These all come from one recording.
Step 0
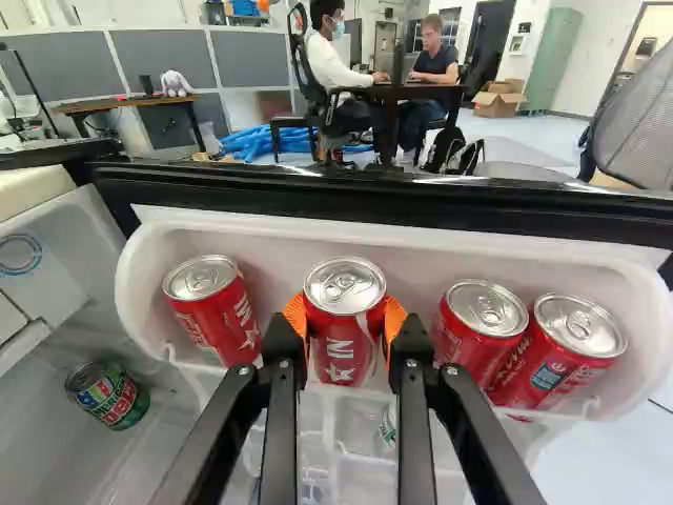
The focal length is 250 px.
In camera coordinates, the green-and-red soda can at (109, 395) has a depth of 1 foot.
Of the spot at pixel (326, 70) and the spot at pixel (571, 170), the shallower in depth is the spot at pixel (326, 70).
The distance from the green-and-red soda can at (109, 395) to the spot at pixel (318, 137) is 9 feet.
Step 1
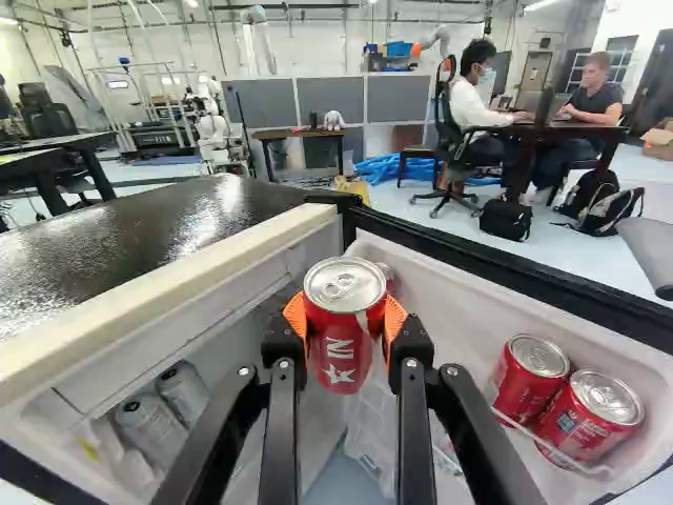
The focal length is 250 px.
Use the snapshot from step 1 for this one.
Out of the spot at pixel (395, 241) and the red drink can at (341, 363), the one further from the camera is the spot at pixel (395, 241).
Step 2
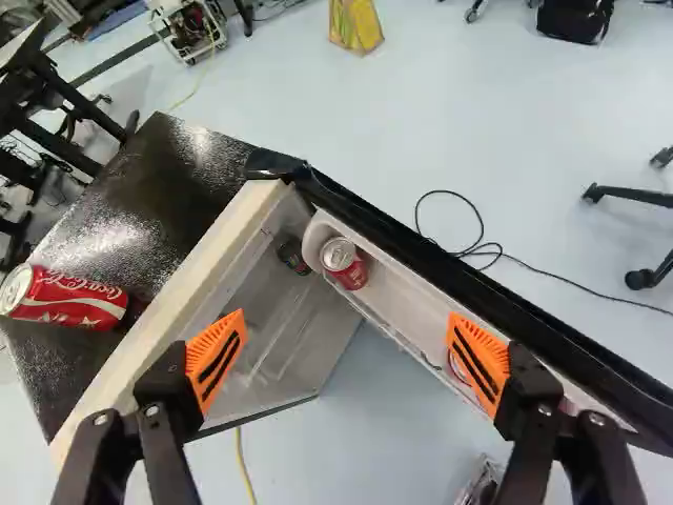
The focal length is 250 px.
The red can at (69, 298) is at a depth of 1 foot.
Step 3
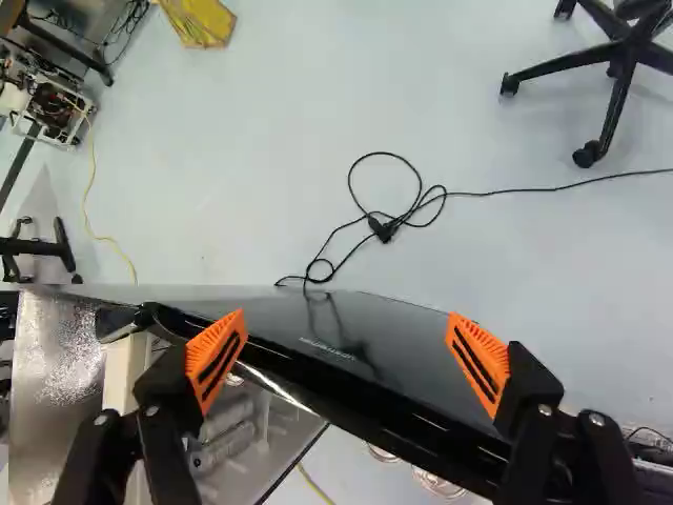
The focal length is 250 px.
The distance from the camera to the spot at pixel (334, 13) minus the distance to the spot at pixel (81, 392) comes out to 3 feet.
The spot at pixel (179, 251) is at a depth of 5 feet.
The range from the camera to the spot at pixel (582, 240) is 3 feet.
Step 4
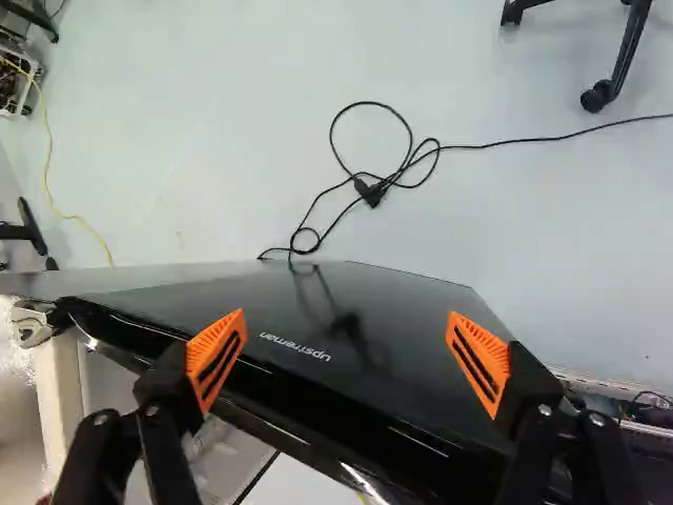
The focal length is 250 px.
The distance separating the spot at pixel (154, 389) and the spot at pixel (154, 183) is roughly 5 feet.
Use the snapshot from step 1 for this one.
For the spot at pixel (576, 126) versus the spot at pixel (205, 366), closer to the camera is the spot at pixel (205, 366).
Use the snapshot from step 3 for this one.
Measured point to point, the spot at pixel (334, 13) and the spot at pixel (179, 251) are 5 feet apart.
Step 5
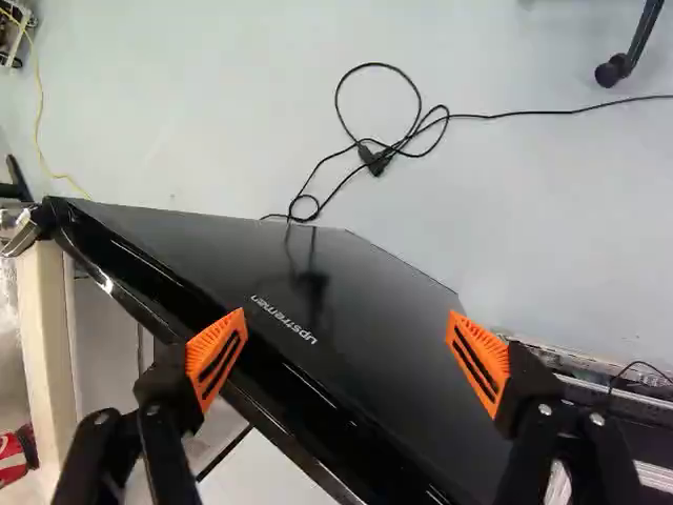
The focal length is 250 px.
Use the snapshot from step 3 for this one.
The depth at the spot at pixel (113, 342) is 1 foot.
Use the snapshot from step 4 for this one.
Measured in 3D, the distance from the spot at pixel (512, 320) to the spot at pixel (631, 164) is 2 feet.
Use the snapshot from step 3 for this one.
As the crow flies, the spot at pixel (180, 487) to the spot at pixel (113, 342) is 1 foot.
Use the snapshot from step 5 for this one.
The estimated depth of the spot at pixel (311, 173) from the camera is 3 feet.
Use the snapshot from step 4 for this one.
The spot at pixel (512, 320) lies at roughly 3 feet from the camera.
